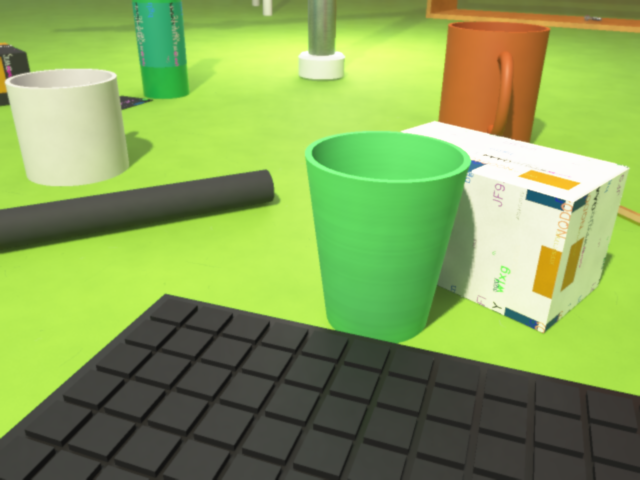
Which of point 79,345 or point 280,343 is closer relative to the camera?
point 280,343

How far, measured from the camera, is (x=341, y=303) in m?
0.272

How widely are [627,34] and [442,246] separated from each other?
1.473m

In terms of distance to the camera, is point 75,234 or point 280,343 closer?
point 280,343

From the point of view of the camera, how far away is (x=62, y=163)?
451 millimetres

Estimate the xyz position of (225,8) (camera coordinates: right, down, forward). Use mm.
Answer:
(-330, -808, 1990)

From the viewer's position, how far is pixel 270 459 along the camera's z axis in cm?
19.3

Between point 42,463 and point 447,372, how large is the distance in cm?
15.2

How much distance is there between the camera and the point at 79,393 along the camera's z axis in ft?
0.718

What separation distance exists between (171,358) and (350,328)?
8.6 cm

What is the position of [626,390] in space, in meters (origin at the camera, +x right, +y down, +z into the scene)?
(0.134, 0.066, 0.249)

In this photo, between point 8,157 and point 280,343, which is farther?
point 8,157

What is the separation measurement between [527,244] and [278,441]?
155 millimetres

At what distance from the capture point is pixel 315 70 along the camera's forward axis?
845 mm

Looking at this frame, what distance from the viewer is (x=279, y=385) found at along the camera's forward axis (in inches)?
9.00

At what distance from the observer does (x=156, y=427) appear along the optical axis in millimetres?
207

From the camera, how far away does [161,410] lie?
211 millimetres
